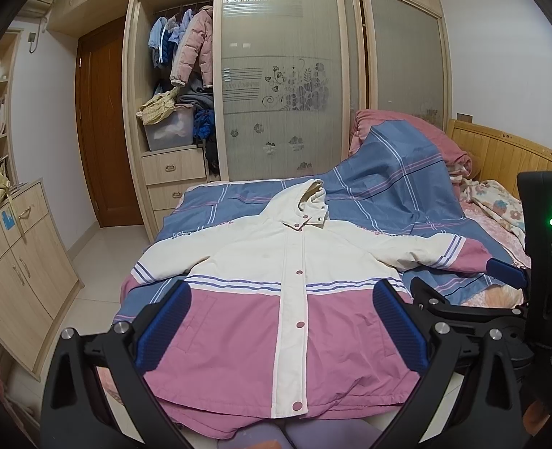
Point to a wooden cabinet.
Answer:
(20, 279)

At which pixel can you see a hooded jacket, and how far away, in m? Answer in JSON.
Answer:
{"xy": [266, 263], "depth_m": 0.540}

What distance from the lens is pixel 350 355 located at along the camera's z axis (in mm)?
300

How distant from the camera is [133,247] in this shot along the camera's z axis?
4.913 ft

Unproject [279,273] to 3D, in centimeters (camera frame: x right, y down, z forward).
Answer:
(0.7, 11.3, 50.9)

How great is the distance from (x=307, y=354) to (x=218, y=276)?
0.874 ft

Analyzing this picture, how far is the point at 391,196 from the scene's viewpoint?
0.861 metres

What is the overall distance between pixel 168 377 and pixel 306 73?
1.399 metres

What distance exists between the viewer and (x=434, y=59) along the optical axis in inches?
40.34

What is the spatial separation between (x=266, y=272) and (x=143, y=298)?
30.9 centimetres

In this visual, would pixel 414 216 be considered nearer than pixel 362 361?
No

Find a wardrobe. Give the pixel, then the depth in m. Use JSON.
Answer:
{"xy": [281, 86], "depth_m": 1.074}

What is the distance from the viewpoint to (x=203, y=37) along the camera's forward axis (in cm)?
92.9

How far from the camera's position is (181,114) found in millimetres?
1115

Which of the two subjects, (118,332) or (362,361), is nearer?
(118,332)

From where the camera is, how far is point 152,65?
110.6cm

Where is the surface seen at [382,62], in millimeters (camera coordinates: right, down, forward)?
(688, -1050, 1043)

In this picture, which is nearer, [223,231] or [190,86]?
[223,231]

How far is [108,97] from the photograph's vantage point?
122.0 cm

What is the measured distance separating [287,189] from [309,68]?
0.801 metres
